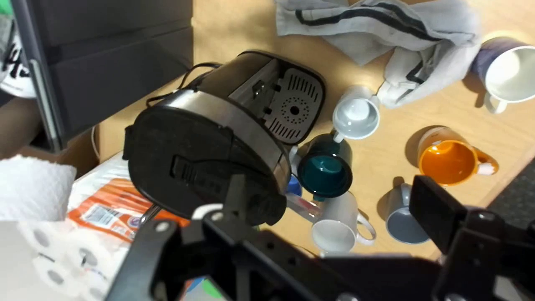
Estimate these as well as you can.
With the white mug at (335, 218) as the reference, is the orange mug at (452, 160) down or up on screen?
[A] down [B] up
-> [B]
To reach the orange mug at (452, 160), which way would the white mug at (335, 218) need to slide across the image, right or left?
[A] left [B] right
-> [B]
In camera terms, the target is the white mug at (335, 218): what left/right, up/down and forward/back move should the dark mug at (324, 165) make to get there?
[A] right: 14 millimeters, up: 99 millimeters, back: 41 millimeters [B] right: 14 millimeters, down: 99 millimeters, back: 41 millimeters
-> [B]
At a 200 millimeters opening, is the dark mug at (324, 165) narrow enough for the gripper fingers?
[A] Yes [B] No
-> [A]
